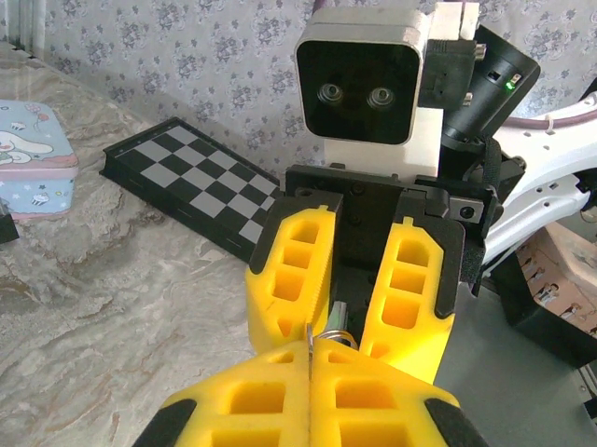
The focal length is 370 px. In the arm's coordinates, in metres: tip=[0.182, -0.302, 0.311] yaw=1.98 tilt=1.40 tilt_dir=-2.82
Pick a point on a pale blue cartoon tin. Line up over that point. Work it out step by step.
Pale blue cartoon tin: at (38, 160)
Where the gripper would land: below the image
Gap right in the image ≈ -0.221 m
Gap up in the image ≈ 0.297 m
Image right, in the arm's axes = (cos(yaw), sin(yaw)) = (cos(1.98), sin(1.98)) = (-0.398, 0.917)
Image up, in the arm's axes = (-sin(yaw), cos(yaw)) = (-0.917, -0.398)
Move = gap right × image right + gap up × image up = -0.221 × (-0.398, 0.917) + 0.297 × (-0.917, -0.398) = (-0.184, -0.321) m
Target = tip + move = (0.182, -0.302) + (-0.184, -0.321) = (-0.002, -0.623) m
Distance to move = √((-0.184)² + (-0.321)²) = 0.370 m
Already lined up (within 0.02 m)? 0.370 ≥ 0.02, so no
